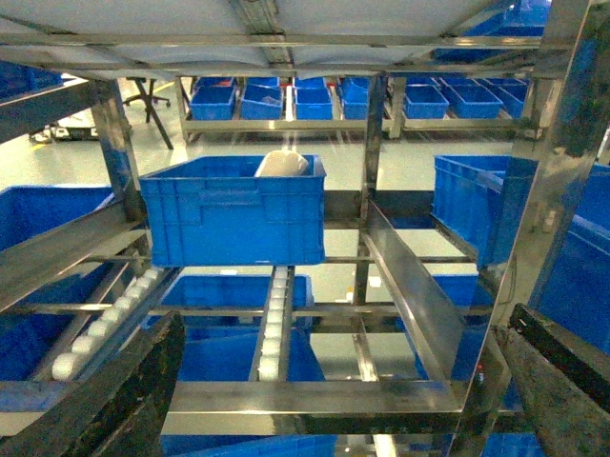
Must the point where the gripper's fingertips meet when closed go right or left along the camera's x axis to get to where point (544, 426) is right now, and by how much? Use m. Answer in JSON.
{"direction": "right", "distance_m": 0.044}

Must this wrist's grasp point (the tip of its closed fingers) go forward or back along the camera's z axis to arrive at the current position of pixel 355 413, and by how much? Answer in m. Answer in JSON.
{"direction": "forward", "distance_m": 0.283}

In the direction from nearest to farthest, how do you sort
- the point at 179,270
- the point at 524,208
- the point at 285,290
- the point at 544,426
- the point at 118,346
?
the point at 544,426 < the point at 524,208 < the point at 118,346 < the point at 285,290 < the point at 179,270

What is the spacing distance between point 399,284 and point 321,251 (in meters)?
0.157

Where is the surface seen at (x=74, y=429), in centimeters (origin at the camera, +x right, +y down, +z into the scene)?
(-3.9, 3.1, 6.2)

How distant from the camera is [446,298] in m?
0.479

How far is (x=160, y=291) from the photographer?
66.7 centimetres

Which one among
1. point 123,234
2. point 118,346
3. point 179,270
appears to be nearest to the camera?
point 118,346

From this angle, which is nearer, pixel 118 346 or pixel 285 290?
pixel 118 346

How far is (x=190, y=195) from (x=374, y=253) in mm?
447

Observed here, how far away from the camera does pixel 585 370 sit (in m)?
0.076

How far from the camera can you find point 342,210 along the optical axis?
3.605ft

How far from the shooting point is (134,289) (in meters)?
0.613

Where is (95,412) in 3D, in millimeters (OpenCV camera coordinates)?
(-37, 30, 65)

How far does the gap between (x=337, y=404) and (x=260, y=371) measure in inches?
3.92

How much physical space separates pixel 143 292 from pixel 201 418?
300 millimetres

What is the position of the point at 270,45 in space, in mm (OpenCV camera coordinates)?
(-56, -233, 462)

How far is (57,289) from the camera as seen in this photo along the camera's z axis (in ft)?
2.349

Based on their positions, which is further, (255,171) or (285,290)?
(255,171)

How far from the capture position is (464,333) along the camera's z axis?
36.7cm

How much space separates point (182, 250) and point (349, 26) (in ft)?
1.497

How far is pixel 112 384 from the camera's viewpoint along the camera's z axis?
0.071 metres

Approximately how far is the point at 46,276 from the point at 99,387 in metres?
0.781

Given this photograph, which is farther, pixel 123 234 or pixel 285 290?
pixel 123 234

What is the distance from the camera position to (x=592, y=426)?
0.075 m

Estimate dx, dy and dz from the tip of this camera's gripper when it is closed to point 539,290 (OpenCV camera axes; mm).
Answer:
(172, 21, 210)

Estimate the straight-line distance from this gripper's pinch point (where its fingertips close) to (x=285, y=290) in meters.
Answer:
0.537
